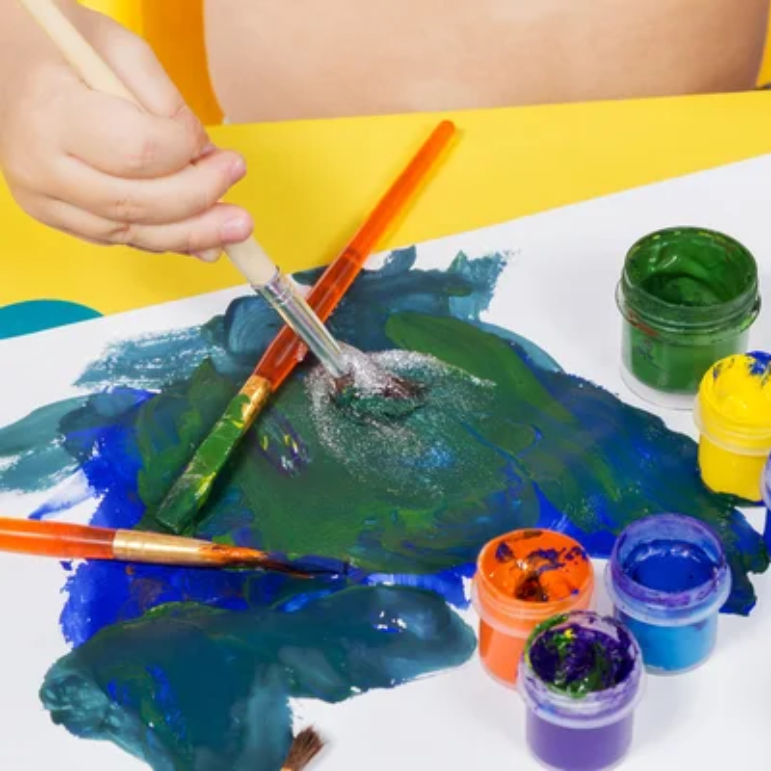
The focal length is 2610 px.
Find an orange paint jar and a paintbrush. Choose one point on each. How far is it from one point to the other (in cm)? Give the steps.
Orange paint jar: at (525, 592), depth ≈ 68.7 cm
Paintbrush: at (292, 345), depth ≈ 77.3 cm
Offset in the image plane ≈ 9.7 cm
Depth offset = 77.3 − 68.7 = 8.6 cm
Total distance = √(offset in the image plane² + depth offset²) = √(9.7² + 8.6²) = 13.0 cm
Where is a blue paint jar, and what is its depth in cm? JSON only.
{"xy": [669, 588], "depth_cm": 69.1}
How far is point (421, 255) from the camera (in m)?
0.807
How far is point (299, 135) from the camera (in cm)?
83.9
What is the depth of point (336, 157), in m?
0.832
